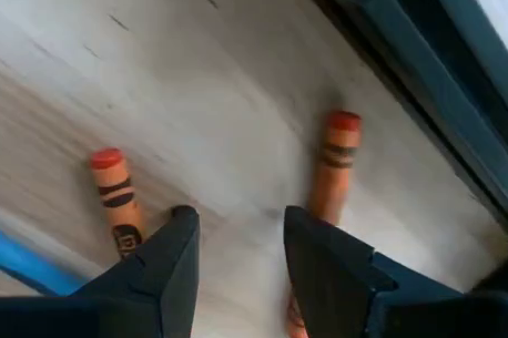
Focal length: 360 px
- Which side of the orange crayon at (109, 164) are the jaws on in the picture, left or right?
[A] right [B] left
- A
- robot gripper, avoid the orange crayon: which vertical image direction?
[A] down [B] up
- A
